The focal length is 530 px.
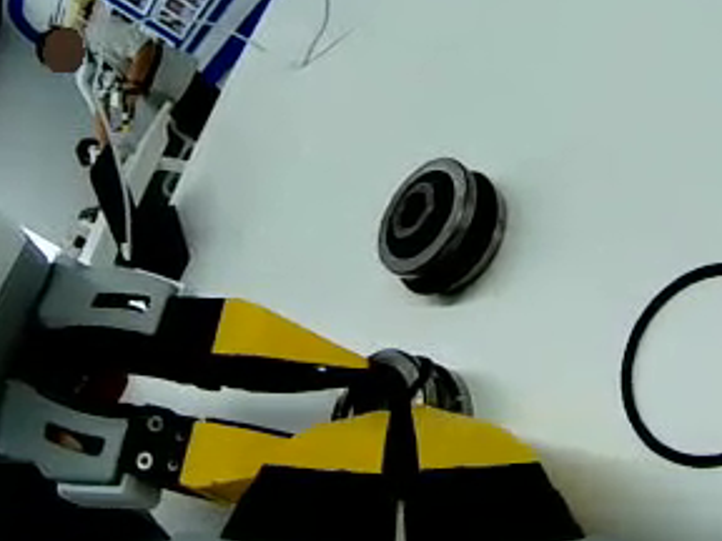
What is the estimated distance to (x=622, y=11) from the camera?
147 mm

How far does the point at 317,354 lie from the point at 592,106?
11.1cm

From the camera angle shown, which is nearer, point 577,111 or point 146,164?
point 577,111

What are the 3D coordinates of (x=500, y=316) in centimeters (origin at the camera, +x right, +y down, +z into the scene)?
(3.9, 1.4, 14.7)

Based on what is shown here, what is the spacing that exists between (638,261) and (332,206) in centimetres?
17.6

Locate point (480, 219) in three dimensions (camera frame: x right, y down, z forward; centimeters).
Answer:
(3.5, -1.5, 15.3)

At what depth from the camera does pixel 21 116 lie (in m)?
3.767

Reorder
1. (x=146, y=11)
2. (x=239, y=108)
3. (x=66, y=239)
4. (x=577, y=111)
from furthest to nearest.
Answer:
(x=66, y=239) → (x=146, y=11) → (x=239, y=108) → (x=577, y=111)

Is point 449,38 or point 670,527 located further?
point 449,38

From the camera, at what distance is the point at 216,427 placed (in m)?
0.138

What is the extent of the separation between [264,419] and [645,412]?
0.570 feet

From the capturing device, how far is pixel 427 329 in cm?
17.1

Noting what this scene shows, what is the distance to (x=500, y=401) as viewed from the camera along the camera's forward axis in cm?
13.5

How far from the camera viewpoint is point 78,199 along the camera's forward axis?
13.231 feet

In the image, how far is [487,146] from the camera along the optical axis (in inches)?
7.21

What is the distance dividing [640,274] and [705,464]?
0.049 metres

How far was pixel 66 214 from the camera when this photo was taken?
3.989 meters
